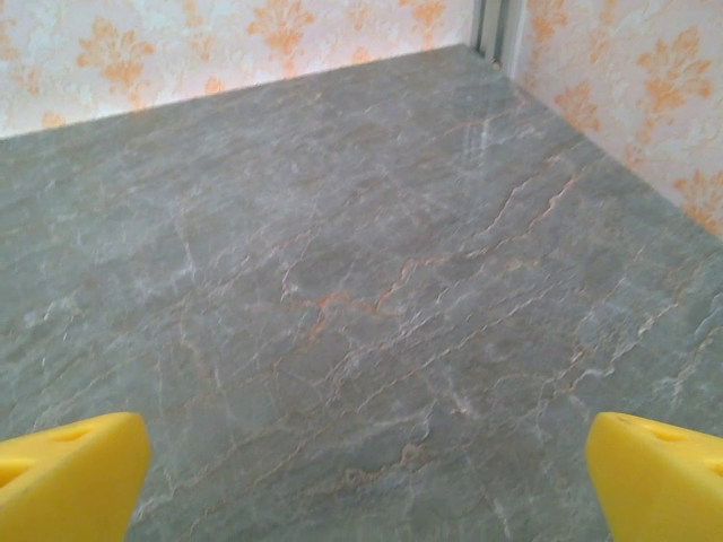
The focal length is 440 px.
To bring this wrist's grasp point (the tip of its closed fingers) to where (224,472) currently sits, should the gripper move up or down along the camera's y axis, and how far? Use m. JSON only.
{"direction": "down", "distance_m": 0.043}

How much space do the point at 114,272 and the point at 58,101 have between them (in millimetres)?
233

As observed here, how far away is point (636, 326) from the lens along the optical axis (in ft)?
0.65

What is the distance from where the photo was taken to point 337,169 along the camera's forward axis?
0.969 ft

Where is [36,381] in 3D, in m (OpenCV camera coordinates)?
(-0.150, 0.052, 0.199)

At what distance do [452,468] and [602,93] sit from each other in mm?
319

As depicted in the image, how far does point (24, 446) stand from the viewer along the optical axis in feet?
0.24

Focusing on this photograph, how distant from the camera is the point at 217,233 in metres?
0.26

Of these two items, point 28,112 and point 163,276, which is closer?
point 163,276

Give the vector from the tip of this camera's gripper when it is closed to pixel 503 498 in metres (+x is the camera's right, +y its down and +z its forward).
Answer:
(0.048, 0.046, 0.061)

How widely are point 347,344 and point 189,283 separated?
0.10 metres

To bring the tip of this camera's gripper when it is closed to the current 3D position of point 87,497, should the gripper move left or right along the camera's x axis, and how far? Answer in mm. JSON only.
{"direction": "left", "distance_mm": 48}

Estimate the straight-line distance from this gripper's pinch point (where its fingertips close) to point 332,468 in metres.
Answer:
0.08

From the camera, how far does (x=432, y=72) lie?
38.7 centimetres

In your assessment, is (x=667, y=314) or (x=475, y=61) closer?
(x=667, y=314)

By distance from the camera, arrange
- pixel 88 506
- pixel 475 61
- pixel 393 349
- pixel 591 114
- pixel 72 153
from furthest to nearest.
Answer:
pixel 475 61, pixel 591 114, pixel 72 153, pixel 393 349, pixel 88 506

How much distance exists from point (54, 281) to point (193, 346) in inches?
3.99

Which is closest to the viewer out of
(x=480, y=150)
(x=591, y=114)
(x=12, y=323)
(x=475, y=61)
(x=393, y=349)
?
(x=393, y=349)

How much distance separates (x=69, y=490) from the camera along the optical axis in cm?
7.1

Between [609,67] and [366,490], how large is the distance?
346 mm

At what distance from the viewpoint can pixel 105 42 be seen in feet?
1.18

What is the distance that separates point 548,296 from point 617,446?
137 mm

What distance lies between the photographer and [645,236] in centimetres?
23.6

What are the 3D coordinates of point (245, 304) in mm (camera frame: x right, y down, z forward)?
(-60, 19, 222)

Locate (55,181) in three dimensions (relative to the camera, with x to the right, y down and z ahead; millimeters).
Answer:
(-219, -61, 309)

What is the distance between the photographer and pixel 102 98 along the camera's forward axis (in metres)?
0.39

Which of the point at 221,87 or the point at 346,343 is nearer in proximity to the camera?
the point at 346,343
